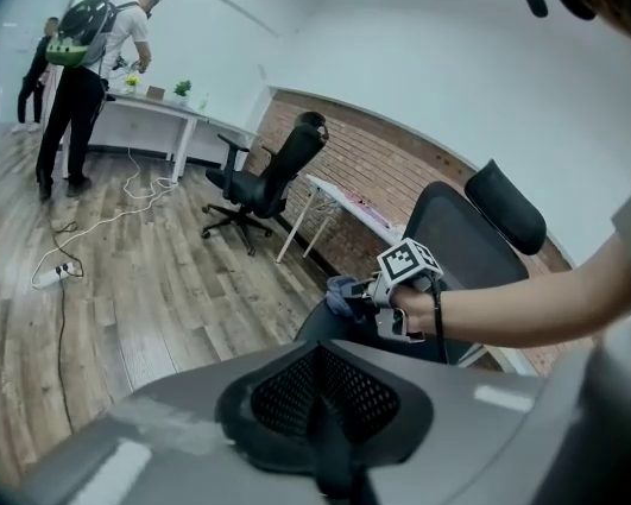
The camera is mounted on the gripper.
Give a pixel on the cloth, and its distance along the optical axis in centimetres. Write 'null' for anything that's not in the picture.
[338, 297], 36.5 cm

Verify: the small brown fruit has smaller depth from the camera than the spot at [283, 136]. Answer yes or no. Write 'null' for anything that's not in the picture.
null

